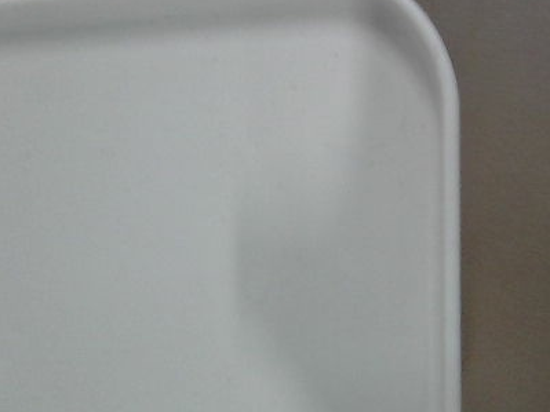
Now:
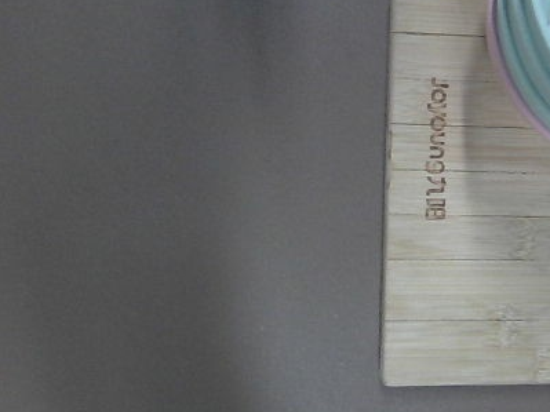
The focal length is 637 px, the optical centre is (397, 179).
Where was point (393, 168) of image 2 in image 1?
out of view
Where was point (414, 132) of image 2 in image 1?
out of view
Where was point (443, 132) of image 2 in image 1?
out of view
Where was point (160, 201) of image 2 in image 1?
out of view
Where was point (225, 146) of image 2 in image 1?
out of view
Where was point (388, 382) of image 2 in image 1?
out of view
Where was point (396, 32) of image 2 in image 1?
out of view
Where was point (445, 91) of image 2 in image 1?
out of view
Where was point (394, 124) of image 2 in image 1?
out of view
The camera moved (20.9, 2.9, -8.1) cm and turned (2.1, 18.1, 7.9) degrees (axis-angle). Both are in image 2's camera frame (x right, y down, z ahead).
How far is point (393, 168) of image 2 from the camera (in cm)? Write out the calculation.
In image 1: out of view, so can't triangulate
Depth by eye: about 31.3 cm
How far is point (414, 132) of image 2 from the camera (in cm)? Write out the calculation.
In image 1: out of view, so can't triangulate
Depth by eye: about 31.3 cm
